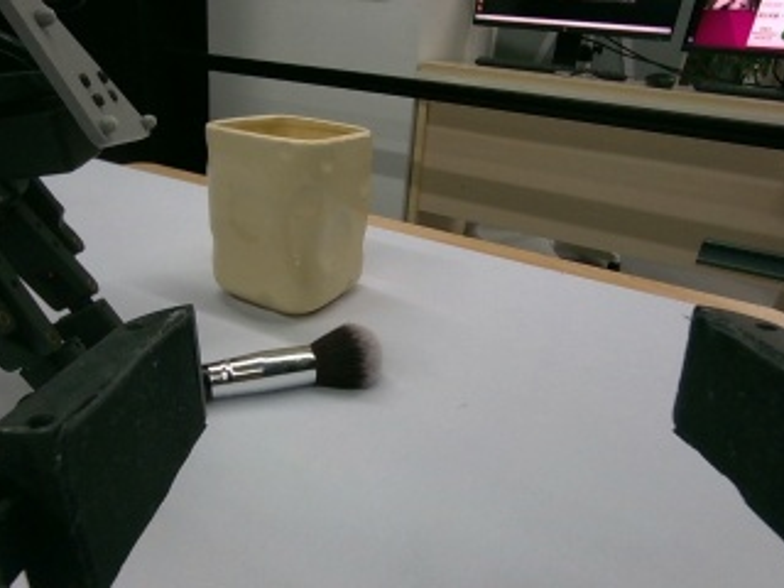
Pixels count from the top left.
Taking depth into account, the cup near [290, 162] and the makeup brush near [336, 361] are 11.1 cm apart.
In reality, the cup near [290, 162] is 9.6 cm wide.
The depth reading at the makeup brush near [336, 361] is 27.0 cm.
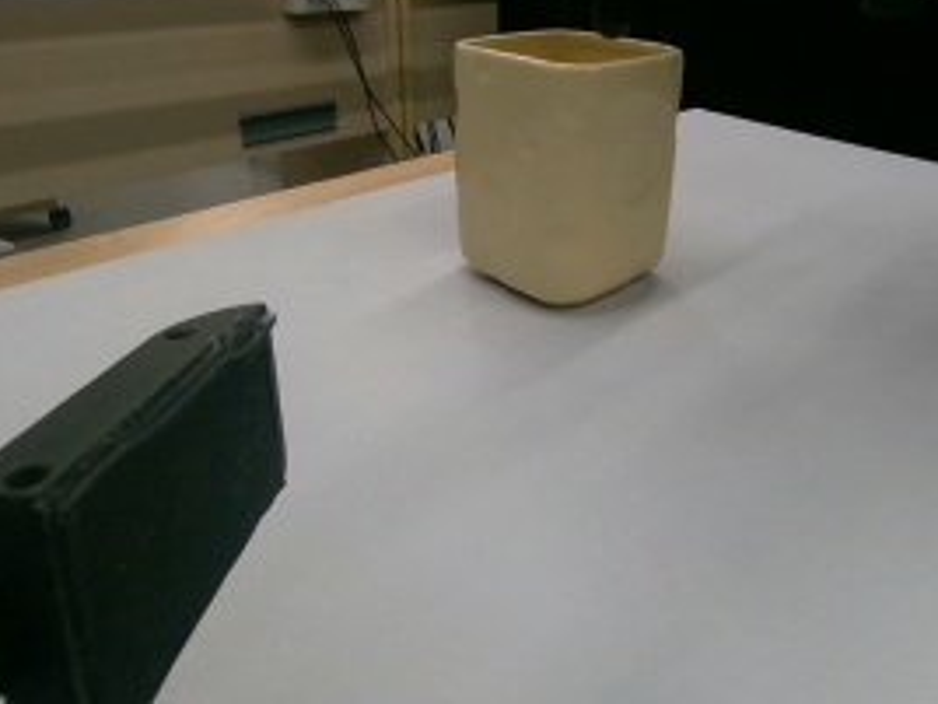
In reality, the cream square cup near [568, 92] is 9.9 cm wide.
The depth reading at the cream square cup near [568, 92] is 29.7 cm.
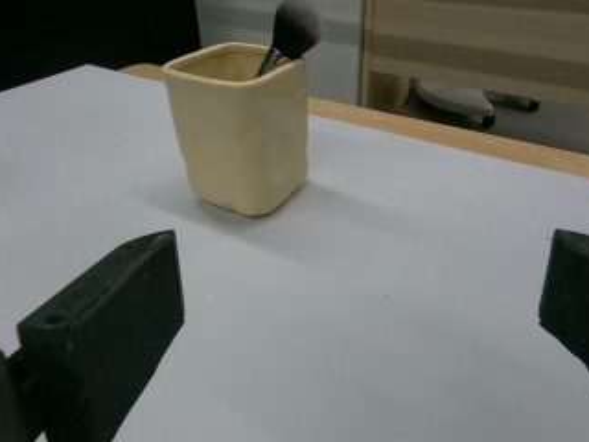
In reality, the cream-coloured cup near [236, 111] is 9.7 cm wide.
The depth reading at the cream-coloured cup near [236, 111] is 25.7 cm.
